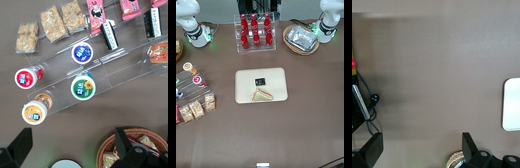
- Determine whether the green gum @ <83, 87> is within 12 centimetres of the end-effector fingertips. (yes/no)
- No
